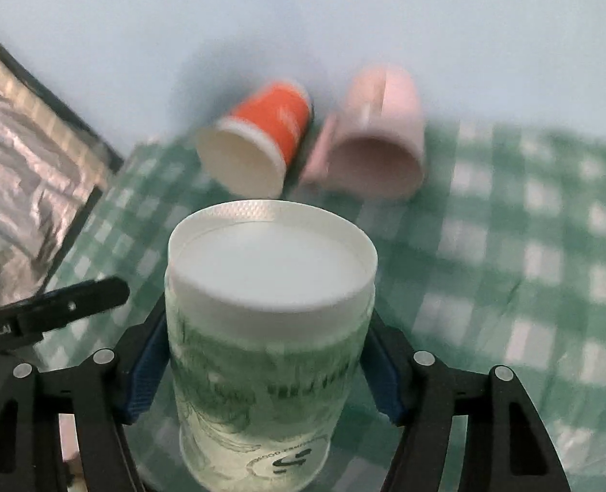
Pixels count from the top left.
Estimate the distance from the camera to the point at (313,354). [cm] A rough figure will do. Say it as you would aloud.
Eight centimetres.
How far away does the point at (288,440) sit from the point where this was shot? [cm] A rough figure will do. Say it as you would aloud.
Nine centimetres.
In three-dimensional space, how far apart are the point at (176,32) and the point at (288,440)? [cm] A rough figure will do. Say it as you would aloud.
Thirty-seven centimetres.
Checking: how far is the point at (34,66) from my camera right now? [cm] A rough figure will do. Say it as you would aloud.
Thirty-two centimetres.
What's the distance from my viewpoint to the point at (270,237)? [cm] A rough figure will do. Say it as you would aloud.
Ten centimetres.
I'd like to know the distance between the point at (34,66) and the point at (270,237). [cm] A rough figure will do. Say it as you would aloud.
Sixty-six centimetres.
